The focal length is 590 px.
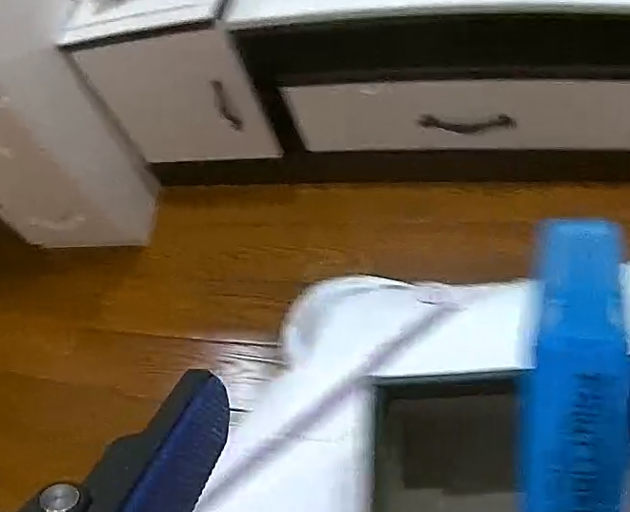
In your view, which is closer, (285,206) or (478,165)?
(478,165)

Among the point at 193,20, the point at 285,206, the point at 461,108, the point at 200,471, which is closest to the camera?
the point at 200,471

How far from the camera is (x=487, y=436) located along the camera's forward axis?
17.9cm

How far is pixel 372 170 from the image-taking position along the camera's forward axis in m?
1.094

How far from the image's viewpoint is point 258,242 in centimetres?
111.8

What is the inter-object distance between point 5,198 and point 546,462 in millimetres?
1147

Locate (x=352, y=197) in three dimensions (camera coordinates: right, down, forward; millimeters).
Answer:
(70, -110, 1113)

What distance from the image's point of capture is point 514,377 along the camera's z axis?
0.140 metres

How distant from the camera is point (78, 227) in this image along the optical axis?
3.690 ft

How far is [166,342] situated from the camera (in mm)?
1068

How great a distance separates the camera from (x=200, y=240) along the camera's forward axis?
1.154m

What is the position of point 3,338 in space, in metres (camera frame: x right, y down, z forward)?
(-0.701, 0.189, 1.172)

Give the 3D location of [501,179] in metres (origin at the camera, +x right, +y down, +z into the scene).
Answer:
(0.345, -0.141, 1.047)

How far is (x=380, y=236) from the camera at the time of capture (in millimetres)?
1062

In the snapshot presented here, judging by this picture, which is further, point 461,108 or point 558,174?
point 558,174

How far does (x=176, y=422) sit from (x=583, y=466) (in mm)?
85

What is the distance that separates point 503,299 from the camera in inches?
8.35

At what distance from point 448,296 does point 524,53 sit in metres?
0.685

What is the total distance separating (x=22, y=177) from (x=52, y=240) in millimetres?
243

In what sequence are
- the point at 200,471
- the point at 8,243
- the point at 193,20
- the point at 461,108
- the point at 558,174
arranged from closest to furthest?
1. the point at 200,471
2. the point at 193,20
3. the point at 461,108
4. the point at 558,174
5. the point at 8,243

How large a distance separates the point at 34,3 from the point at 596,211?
1.031 m

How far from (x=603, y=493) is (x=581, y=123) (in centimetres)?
89.1

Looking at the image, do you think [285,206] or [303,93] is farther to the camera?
[285,206]
